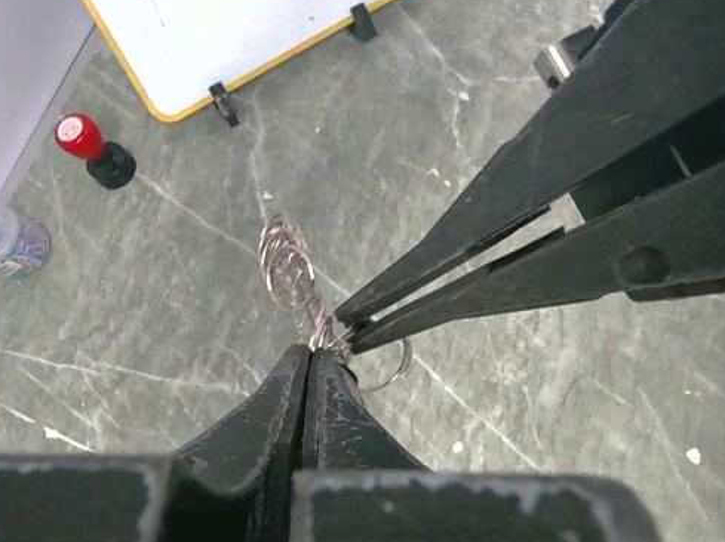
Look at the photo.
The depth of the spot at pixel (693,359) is 423 mm.
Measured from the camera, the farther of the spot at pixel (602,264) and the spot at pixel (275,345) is the spot at pixel (275,345).
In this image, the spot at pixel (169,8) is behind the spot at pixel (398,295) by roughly 359 mm.
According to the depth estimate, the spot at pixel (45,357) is 497 mm from the camera.
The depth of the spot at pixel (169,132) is 555 mm.
